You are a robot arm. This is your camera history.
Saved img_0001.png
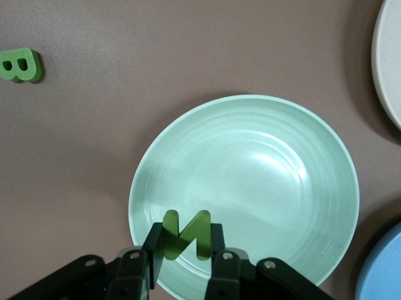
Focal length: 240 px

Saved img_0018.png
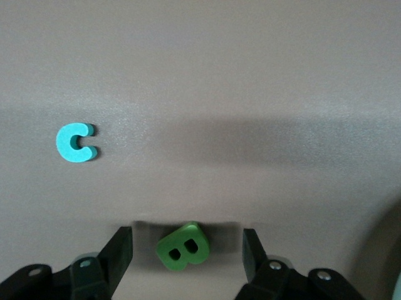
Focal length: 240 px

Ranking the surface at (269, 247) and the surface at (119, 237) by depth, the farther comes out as the surface at (269, 247).
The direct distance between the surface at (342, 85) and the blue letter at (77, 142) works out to 17 cm.
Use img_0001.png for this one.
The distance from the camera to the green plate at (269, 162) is 22 cm.
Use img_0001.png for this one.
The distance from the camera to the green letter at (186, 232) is 15 cm.
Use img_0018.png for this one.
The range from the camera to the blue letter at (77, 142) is 15 cm.
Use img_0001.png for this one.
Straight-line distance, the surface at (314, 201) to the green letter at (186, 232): 14 cm.
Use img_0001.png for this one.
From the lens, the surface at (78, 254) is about 23 cm away.
